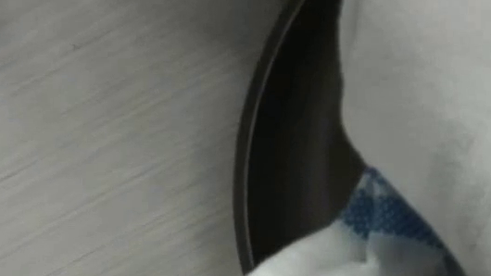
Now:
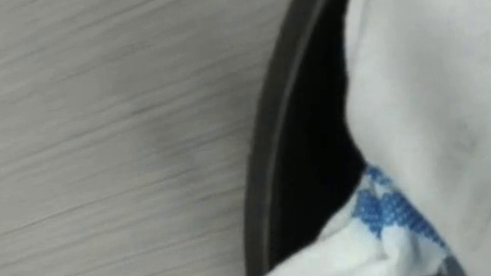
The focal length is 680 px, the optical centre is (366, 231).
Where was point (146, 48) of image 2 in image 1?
[148, 134]
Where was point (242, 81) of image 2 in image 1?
[211, 146]
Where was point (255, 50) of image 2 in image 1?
[218, 126]
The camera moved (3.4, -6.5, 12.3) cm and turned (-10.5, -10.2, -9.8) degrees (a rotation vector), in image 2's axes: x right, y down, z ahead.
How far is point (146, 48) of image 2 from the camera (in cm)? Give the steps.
Match in image 1: (148, 134)
Lens distortion: small
With the camera's turn undone = (148, 134) rotated by (10.5, 10.2, 9.8) degrees = (298, -18)
Parallax in x = 298 - 146 = 152 px
Pixels from centre = 298 - 366 = -68 px
Depth = (focal length · move right - pixels from centre · move ahead) / parallax = (680 · 3.4 - (-68) · 12.3) / 152 = (2312 - (-836.4)) / 152 = 3148.4 / 152 = 20.7 cm
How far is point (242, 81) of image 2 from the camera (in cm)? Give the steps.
Match in image 1: (211, 146)
Lens distortion: small
With the camera's turn undone = (211, 146) rotated by (10.5, 10.2, 9.8) degrees = (358, 3)
Parallax in x = 358 - 242 = 116 px
Pixels from centre = 358 - 366 = -8 px
Depth = (focal length · move right - pixels from centre · move ahead) / parallax = (680 · 3.4 - (-8) · 12.3) / 116 = (2312 - (-98.4)) / 116 = 2410.4 / 116 = 20.8 cm
